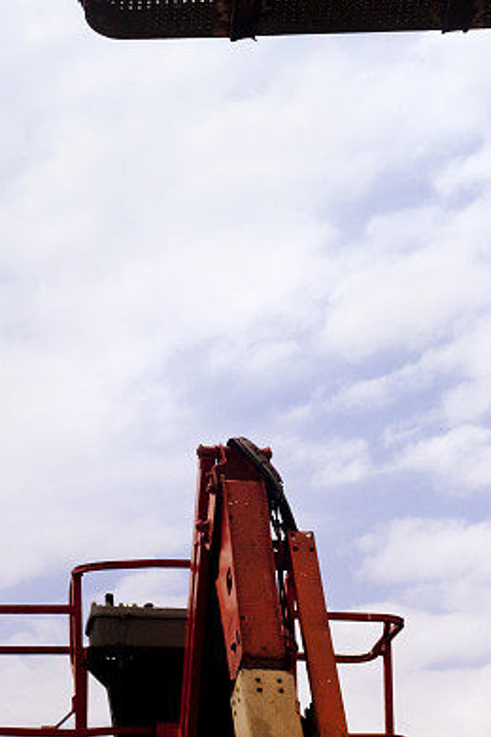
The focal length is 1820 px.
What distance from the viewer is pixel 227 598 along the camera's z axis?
27.1 feet

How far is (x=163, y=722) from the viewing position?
1040cm

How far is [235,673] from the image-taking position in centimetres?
772

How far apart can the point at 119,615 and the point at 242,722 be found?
10.1 feet

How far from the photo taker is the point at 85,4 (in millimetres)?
8259

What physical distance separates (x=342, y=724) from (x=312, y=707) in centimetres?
15

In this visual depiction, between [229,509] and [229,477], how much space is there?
368 mm

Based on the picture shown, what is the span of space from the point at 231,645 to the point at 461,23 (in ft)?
10.3

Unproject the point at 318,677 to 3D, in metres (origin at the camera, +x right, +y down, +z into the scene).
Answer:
(0.32, 1.37, 8.14)

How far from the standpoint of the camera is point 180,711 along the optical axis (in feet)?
32.0

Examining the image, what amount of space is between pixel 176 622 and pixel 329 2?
12.5 feet

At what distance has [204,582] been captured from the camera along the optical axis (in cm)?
887

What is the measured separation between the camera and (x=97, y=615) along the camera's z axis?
33.9 feet

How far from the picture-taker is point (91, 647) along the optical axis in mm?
10272

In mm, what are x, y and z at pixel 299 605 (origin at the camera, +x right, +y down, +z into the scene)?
(242, 1060, 8213)

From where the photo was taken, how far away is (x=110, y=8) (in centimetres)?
833

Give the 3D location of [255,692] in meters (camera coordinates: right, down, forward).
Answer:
(0.04, 1.31, 7.44)
